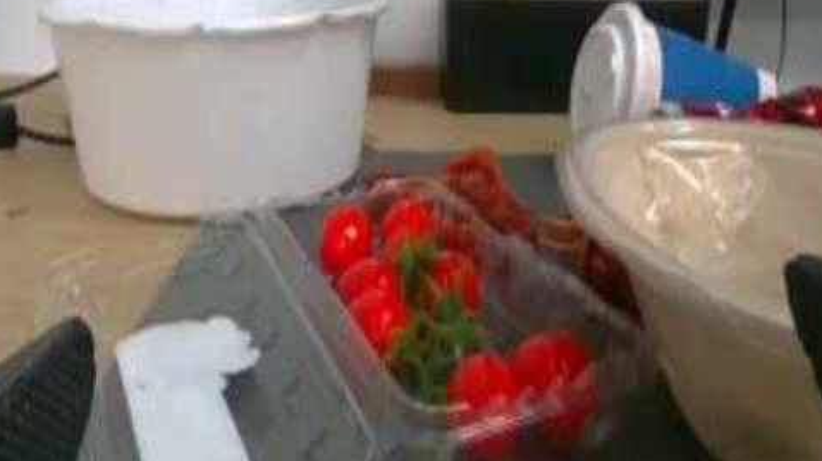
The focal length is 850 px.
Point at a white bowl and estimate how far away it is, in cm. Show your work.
Pixel: (219, 93)
Edges: (68, 102), (366, 92)
Apparent size = sqrt((366 - 68)**2 + (102 - 92)**2) = 298 px
Real size ~ 18.3 cm
Distance from the camera = focal length * real size / apparent size = 850 * 18.3 / 298 = 52.2 cm
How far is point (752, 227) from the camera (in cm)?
36.9
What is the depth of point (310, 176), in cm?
52.9
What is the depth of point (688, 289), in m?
0.240
